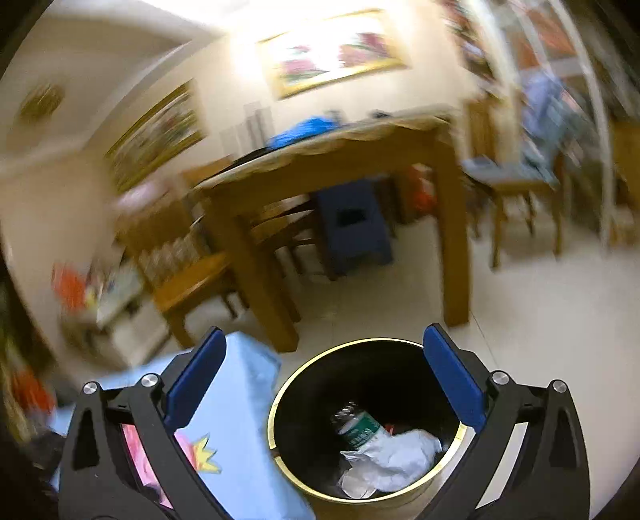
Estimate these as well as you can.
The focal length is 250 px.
### is the camera less than 500 mm away from the bottle located at 356,428
Reply YES or NO.
YES

### What's the camera's distance to the white paper located at 392,456?
258 mm

### Quick one: point 154,106 nearer the lens than the tablecloth located at 240,400? Reply YES or NO.
NO

### How far away from the viewer does the black bin located at 280,396 sit?
290 mm

### i need the depth for point 389,160
604 mm

